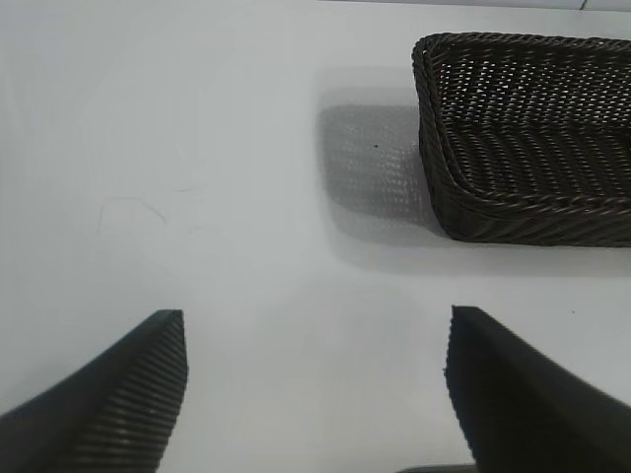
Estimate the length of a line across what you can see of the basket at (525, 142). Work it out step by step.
Real size: about 18.6 cm
Opposite edges: (522, 34), (522, 242)
Size in pixels = 242 - 34 = 208 px
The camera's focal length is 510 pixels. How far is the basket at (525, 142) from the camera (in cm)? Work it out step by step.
Depth = focal length * real size / size in pixels = 510 * 18.6 / 208 = 45.6 cm
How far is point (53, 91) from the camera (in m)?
0.512
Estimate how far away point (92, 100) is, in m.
0.509
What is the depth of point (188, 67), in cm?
55.3
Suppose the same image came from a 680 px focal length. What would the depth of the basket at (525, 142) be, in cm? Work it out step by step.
Depth = focal length * real size / size in pixels = 680 * 18.6 / 208 = 60.8 cm
